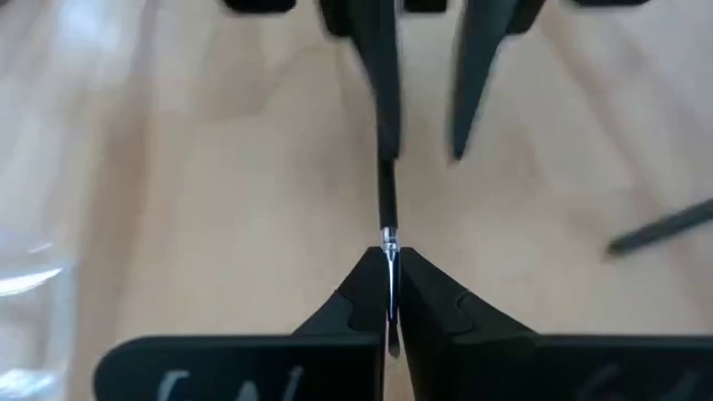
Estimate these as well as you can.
<question>Which one is farther, camera-wise: the spot at pixel column 195, row 283 or the spot at pixel column 42, row 142? Use a full sentence.</question>
<answer>From the camera's viewpoint, the farther of the spot at pixel column 195, row 283 and the spot at pixel column 42, row 142 is the spot at pixel column 42, row 142.</answer>
<question>What's the as-the-crow-flies distance from the spot at pixel column 138, row 335 to the spot at pixel column 675, row 36? A rough figure will do. Use a full sentence.</question>
<answer>Going straight from the spot at pixel column 138, row 335 to the spot at pixel column 675, row 36 covers 34 cm.</answer>
<question>Report the depth value at the spot at pixel column 32, row 22. A rough figure will do. Use a full sentence.</question>
<answer>Relative to the camera, the spot at pixel column 32, row 22 sits at a depth of 27 cm.</answer>
<question>Would you say the spot at pixel column 138, row 335 lies more than 37 cm from where the camera is?</question>
<answer>No</answer>
<question>Judge whether the spot at pixel column 502, row 139 lies more than 10 cm away from the camera.</question>
<answer>Yes</answer>
